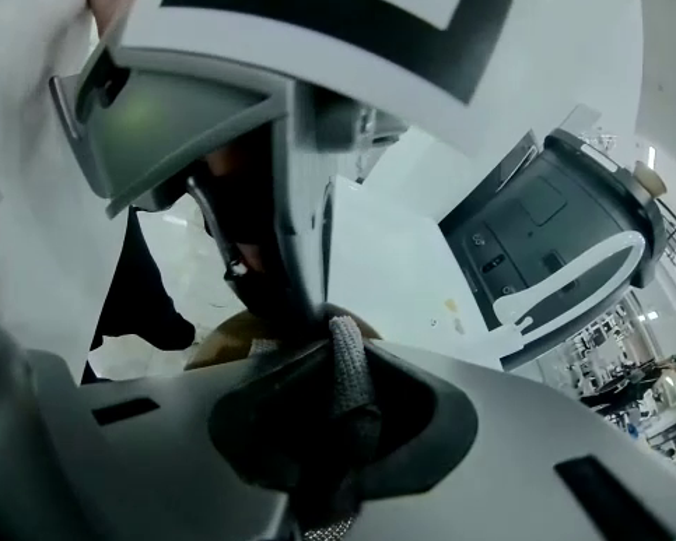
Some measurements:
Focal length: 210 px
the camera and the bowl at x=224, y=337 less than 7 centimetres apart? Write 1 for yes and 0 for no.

0

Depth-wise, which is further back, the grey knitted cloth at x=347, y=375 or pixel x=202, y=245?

pixel x=202, y=245

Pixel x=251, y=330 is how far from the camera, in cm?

12.4

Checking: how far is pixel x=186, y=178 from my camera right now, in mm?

64

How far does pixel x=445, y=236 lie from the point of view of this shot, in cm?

80.7

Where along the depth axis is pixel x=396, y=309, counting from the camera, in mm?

497

